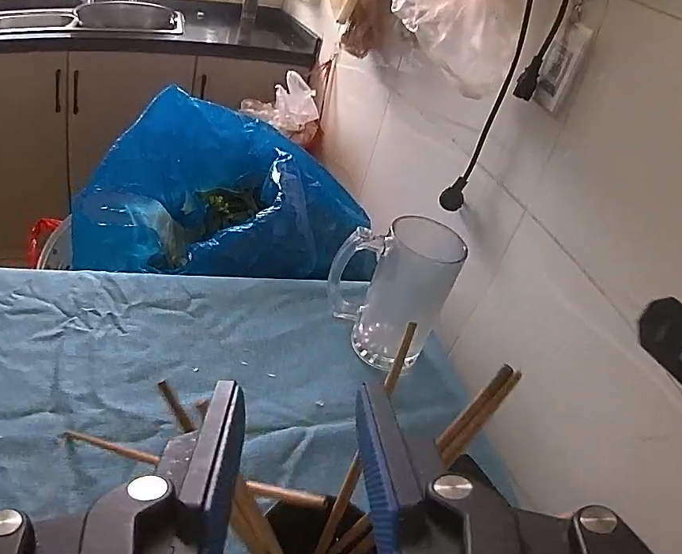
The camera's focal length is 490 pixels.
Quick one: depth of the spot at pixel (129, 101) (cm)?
Approximately 122.8 centimetres.

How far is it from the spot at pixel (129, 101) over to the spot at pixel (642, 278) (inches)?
That's roughly 51.5 inches.

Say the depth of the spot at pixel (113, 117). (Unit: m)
1.238 metres or so.

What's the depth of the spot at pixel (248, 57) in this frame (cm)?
It's roughly 126.3 centimetres from the lens.

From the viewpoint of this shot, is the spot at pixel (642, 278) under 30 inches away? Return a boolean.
True

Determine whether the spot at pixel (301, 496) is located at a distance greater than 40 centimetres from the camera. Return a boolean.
False

